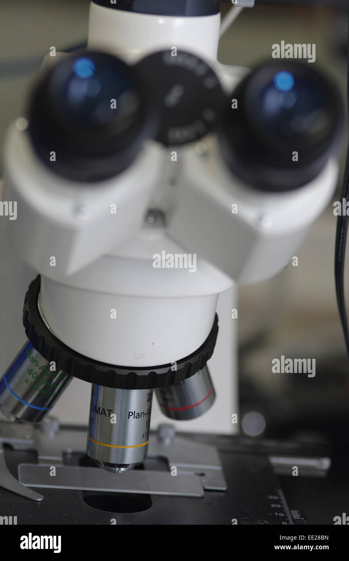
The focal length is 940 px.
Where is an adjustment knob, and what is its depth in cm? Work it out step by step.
Pixel: (181, 95)
Endpoints: (167, 49), (196, 140)
Size in the image = √((196 - 167)² + (140 - 49)²) = 96 px
Actual size ≈ 3.2 cm
Depth = focal length · actual size / size in the image = 940 · 3.2 / 96 = 31.3 cm
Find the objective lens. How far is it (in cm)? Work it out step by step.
Pixel: (119, 427)
Endpoints: (115, 470), (122, 390)
Size in the image = √((122 - 115)² + (470 - 390)²) = 80 px
Actual size ≈ 3.4 cm
Depth = focal length · actual size / size in the image = 940 · 3.4 / 80 = 40.0 cm
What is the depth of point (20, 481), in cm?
42.2
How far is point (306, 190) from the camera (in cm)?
31.1
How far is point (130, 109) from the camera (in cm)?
28.9
